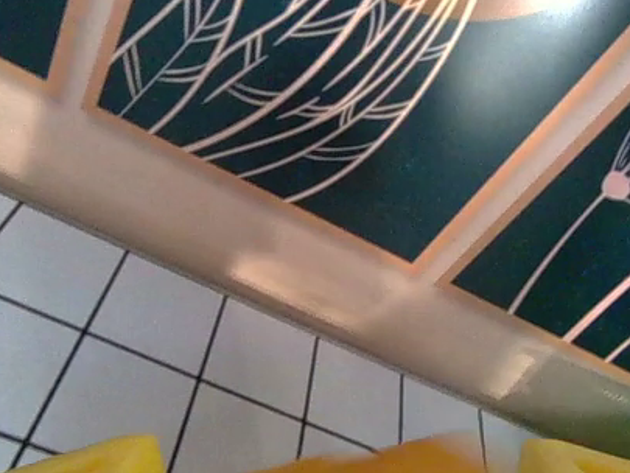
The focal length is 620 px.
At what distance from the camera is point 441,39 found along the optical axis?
436mm

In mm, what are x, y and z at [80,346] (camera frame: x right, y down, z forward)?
(-183, 86, 484)

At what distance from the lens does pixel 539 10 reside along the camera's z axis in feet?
1.363

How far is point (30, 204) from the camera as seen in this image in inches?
21.77

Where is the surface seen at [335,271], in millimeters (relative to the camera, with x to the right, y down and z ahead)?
(19, 33, 587)

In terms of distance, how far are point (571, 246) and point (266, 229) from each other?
273mm

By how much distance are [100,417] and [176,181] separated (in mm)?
205

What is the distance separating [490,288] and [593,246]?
100 mm

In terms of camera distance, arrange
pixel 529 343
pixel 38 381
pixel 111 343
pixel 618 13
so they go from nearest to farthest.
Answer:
pixel 618 13 < pixel 38 381 < pixel 111 343 < pixel 529 343

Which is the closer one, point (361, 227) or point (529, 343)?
point (361, 227)

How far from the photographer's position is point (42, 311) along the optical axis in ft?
1.599

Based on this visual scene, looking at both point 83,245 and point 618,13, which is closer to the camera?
point 618,13

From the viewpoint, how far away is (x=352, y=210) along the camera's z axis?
54.2 centimetres

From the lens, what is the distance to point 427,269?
57.4 centimetres

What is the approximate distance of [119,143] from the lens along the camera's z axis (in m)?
0.525

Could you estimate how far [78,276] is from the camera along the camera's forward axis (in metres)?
0.525

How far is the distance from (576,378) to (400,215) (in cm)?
28.8

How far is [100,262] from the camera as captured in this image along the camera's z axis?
0.545 m

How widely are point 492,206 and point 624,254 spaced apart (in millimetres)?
131

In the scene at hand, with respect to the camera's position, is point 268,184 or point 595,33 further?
point 268,184

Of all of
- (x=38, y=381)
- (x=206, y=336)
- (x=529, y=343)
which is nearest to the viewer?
(x=38, y=381)

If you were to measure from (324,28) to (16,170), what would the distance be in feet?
0.999

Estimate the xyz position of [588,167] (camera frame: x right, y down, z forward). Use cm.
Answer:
(21.9, -5.5, 48.6)
